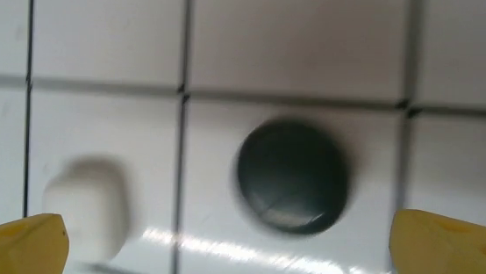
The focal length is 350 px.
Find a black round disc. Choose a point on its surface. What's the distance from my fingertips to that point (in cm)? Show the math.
Where the fingertips would meet: at (227, 230), depth ~ 9.3 cm
Black round disc: at (293, 169), depth ~ 13.9 cm
Ahead = object depth - fingertip depth = 13.9 - 9.3 = 4.6 cm
Right of the fingertips ~ 2.7 cm
Down from the fingertips ~ -0.7 cm
Straight-line distance = sqrt(ahead**2 + right**2 + down**2) = sqrt(4.6**2 + 2.7**2 + (-0.7)**2) = 5.4 cm
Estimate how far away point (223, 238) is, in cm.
16.7
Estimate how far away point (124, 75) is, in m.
0.181
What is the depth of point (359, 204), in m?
0.147
